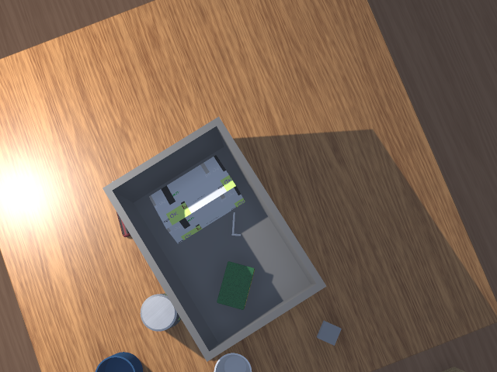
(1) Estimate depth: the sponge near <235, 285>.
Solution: About 5.1 ft.
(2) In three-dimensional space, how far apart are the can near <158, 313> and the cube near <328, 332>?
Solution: ~1.2 ft
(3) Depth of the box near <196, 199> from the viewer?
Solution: The box near <196, 199> sits about 5.0 ft away.
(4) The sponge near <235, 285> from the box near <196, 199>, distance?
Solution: Around 0.7 ft.
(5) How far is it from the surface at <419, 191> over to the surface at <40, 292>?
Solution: Around 2.8 ft.
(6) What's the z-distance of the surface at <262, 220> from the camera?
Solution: About 5.3 ft.
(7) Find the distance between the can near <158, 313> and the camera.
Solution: Depth: 4.9 ft.
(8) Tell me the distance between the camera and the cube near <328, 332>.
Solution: 5.0 ft, roughly.
